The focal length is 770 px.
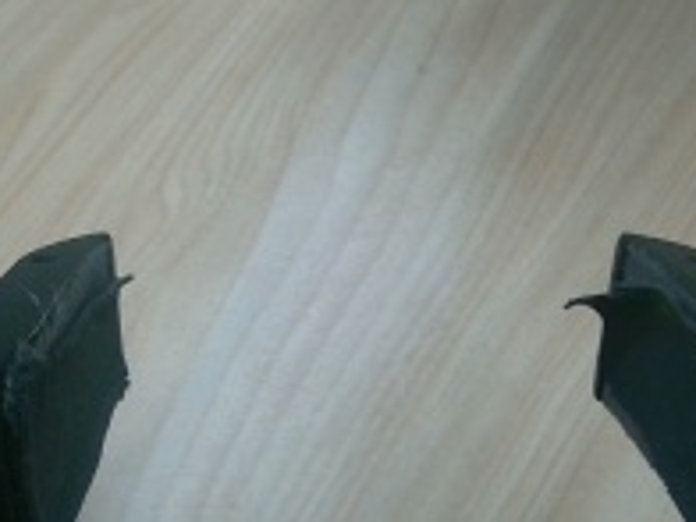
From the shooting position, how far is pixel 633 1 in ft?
0.849

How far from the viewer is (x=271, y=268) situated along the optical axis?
22.5 centimetres

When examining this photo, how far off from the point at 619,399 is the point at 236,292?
0.444 ft

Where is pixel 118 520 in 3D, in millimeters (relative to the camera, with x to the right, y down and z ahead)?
(-59, 67, 192)

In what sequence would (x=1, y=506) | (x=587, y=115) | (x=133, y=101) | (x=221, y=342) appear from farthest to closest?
(x=133, y=101), (x=587, y=115), (x=221, y=342), (x=1, y=506)

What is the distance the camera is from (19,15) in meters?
0.306

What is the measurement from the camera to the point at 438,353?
20.3cm

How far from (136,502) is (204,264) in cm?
7.2

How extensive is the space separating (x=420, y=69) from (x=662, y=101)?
0.244 ft

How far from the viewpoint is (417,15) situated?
27.0 centimetres

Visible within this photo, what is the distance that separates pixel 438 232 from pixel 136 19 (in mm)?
152

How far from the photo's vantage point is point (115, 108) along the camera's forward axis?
27.0 cm

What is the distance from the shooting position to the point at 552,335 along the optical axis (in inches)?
7.95

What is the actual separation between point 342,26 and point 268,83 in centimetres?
3.4

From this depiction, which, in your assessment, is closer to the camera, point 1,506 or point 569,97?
point 1,506

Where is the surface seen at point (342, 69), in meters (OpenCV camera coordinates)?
(-0.002, -0.064, 0.263)

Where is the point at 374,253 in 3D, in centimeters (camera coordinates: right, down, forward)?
(0.7, -0.2, 22.3)

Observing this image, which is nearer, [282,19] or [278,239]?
[278,239]

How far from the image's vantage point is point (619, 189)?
22.2 cm

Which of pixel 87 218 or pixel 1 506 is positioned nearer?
pixel 1 506

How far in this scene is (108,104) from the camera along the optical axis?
27.1 centimetres

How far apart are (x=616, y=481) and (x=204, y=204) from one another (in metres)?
0.142

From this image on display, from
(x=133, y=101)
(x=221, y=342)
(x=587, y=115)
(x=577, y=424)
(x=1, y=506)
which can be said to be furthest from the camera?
(x=133, y=101)
